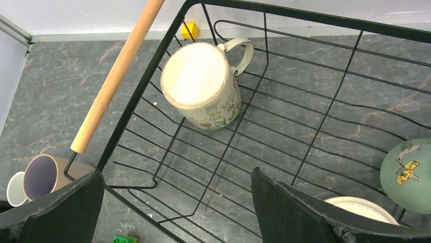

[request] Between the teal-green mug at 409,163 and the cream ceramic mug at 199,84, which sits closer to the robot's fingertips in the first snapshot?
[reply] cream ceramic mug
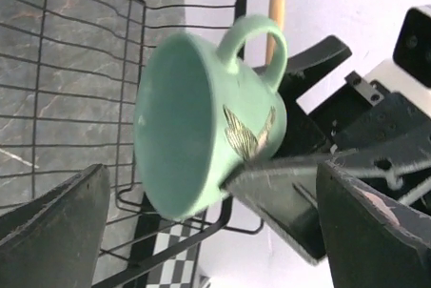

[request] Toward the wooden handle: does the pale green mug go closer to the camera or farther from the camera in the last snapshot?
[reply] farther
